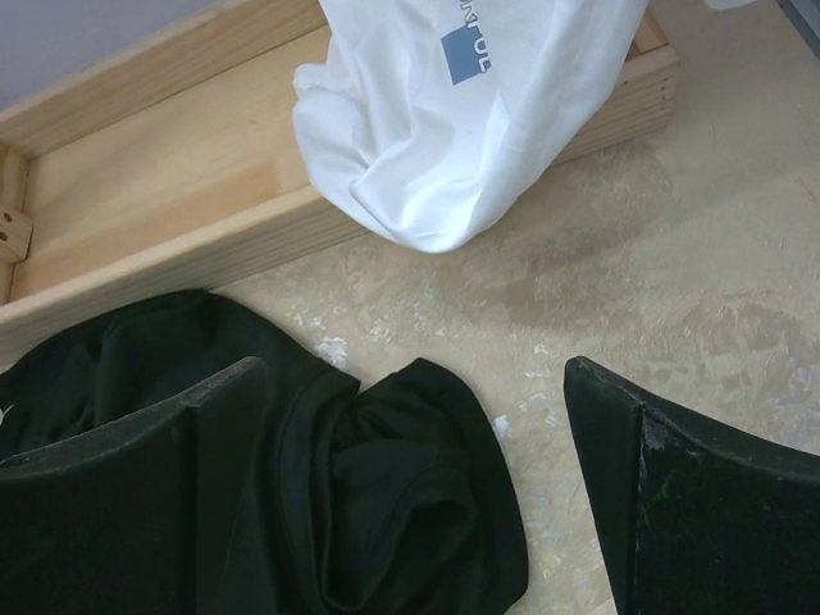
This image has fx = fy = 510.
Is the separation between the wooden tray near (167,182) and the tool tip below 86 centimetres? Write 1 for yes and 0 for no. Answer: 1
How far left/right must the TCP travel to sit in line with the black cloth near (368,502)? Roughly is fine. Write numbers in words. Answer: left: two centimetres
